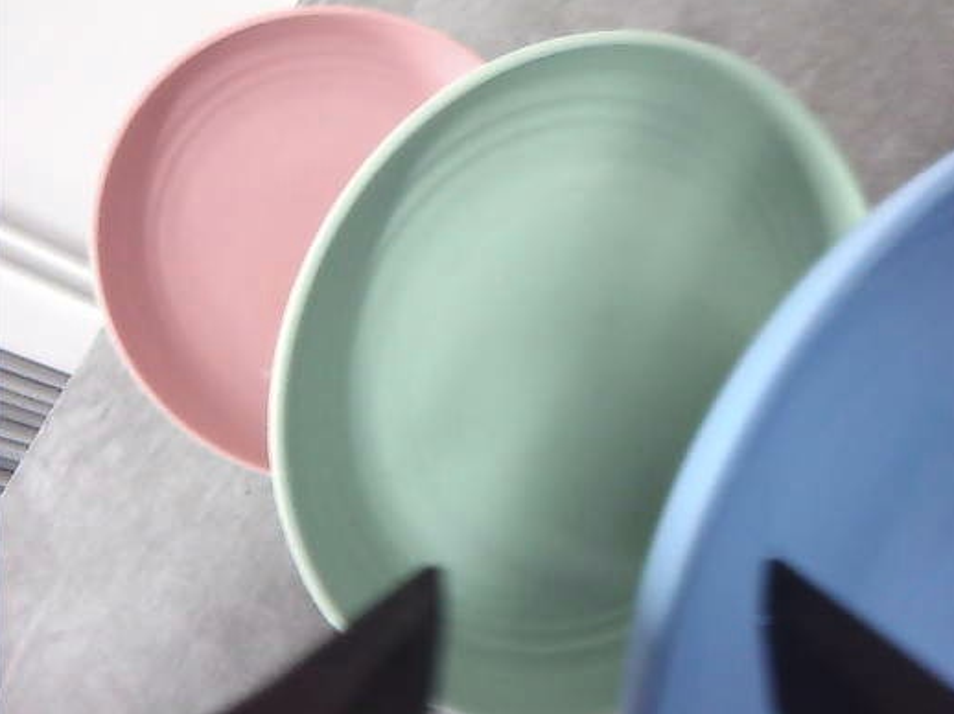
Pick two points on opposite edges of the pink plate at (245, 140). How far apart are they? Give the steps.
Real size ~ 16.9 cm
Edge pixels: (146, 390), (346, 10)
Size in pixels = sqrt((346 - 146)**2 + (390 - 10)**2) = 429 px
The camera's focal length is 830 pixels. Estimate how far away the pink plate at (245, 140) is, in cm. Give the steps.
Depth = focal length * real size / size in pixels = 830 * 16.9 / 429 = 32.7 cm
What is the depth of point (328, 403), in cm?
20.5
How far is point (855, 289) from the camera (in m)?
0.121
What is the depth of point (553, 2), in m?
0.522
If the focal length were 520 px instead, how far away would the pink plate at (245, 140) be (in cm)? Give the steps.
Depth = focal length * real size / size in pixels = 520 * 16.9 / 429 = 20.5 cm
